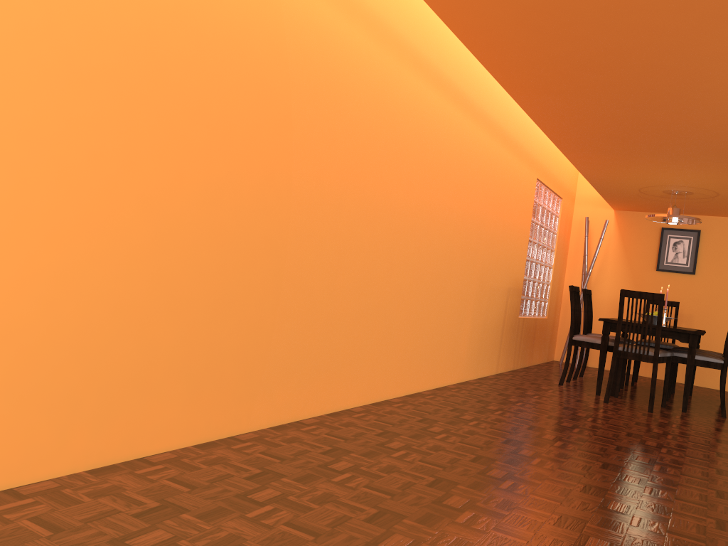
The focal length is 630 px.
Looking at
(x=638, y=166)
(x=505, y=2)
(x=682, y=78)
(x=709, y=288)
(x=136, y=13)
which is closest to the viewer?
(x=136, y=13)

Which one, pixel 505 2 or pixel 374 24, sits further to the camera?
pixel 374 24

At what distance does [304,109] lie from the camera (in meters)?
2.51

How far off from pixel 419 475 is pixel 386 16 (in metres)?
2.07

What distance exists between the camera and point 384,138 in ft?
10.2

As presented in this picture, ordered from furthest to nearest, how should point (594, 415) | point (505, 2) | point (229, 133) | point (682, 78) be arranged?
point (594, 415), point (682, 78), point (505, 2), point (229, 133)

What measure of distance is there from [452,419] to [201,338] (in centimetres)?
151

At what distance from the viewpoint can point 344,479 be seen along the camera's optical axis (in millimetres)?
2024

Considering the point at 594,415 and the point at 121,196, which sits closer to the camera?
the point at 121,196

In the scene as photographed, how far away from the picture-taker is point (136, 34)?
5.85ft

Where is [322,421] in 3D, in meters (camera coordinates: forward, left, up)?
(2.75, 0.18, -0.65)

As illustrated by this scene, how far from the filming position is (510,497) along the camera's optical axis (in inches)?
81.3

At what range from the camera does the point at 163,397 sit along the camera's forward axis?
2026 millimetres

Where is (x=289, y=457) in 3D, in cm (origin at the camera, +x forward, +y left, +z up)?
(218, 26, -64)

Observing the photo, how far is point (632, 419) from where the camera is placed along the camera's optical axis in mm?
3852

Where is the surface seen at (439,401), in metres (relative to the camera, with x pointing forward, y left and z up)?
(3.62, -0.43, -0.74)

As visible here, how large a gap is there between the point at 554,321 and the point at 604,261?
2.79 ft

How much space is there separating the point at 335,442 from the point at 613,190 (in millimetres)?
4223

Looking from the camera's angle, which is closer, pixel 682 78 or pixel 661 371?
pixel 682 78

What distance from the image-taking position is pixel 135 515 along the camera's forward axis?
5.08ft

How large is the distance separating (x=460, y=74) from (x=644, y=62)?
1.33 meters

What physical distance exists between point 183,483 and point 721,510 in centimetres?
185

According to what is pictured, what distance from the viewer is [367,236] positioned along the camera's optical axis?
3063mm
